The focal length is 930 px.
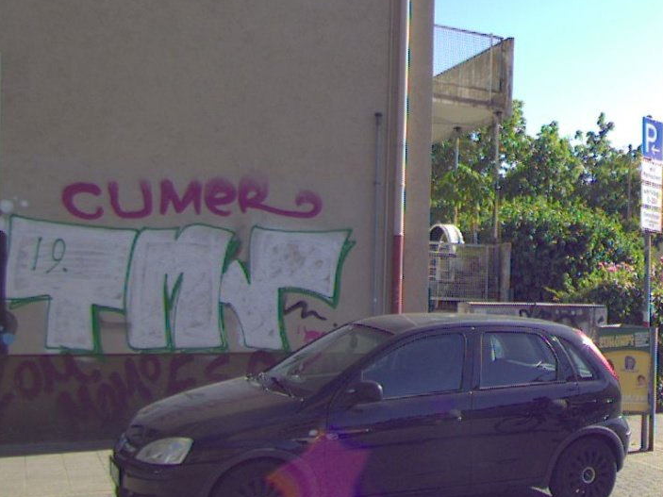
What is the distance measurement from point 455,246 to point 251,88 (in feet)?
11.4

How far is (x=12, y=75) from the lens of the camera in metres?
10.0

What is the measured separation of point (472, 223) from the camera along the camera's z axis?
46.7 ft

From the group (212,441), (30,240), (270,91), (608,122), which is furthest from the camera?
(608,122)

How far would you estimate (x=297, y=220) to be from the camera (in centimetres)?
1076

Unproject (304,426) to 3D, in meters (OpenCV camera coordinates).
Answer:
(-0.16, 1.10, 6.10)

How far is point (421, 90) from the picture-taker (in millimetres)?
11296

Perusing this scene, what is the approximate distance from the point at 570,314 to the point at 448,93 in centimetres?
331

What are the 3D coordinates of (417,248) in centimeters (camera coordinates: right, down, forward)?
(103, 0, 1115)

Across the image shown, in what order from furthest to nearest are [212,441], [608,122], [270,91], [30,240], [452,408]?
[608,122] > [270,91] > [30,240] > [452,408] > [212,441]

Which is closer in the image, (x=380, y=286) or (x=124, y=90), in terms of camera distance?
(x=124, y=90)

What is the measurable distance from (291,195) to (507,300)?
2.81m

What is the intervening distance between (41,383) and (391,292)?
3.70 m

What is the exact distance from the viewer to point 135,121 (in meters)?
10.3

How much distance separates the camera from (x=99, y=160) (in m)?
10.2

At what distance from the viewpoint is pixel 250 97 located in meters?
10.6

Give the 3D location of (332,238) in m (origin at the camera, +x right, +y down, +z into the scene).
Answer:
(0.05, -0.11, 10.86)

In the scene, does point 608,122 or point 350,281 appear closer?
point 350,281

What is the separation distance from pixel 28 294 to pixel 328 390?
15.4ft

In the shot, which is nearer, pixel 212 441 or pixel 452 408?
pixel 212 441

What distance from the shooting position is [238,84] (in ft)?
34.8

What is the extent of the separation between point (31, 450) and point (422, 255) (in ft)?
14.9

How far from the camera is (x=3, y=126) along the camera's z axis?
9949 millimetres
